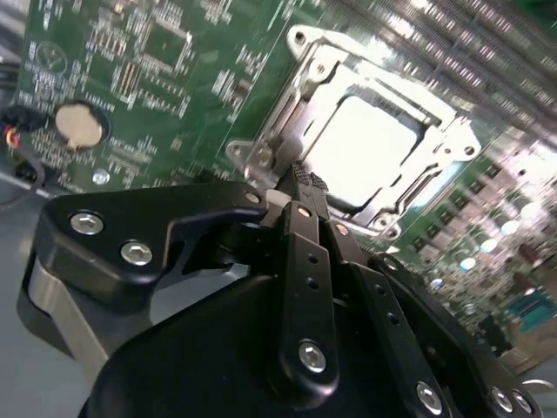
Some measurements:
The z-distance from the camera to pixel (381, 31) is 133 millimetres.
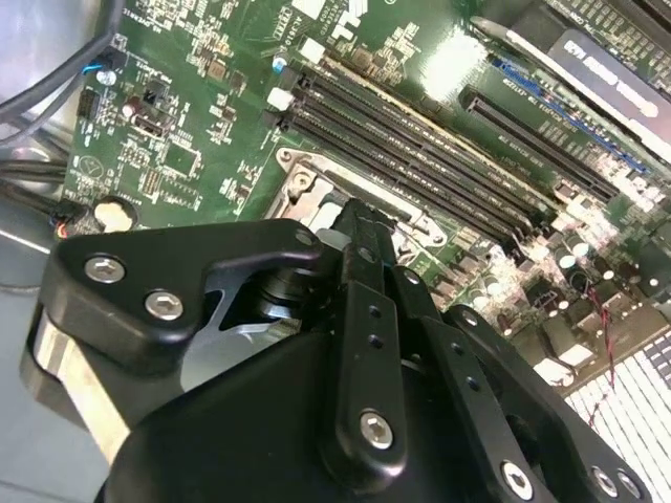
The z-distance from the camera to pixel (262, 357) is 76 millimetres.
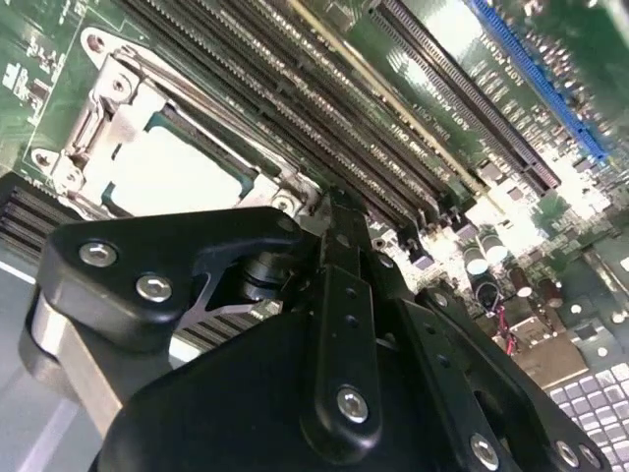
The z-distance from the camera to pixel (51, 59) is 130 millimetres.
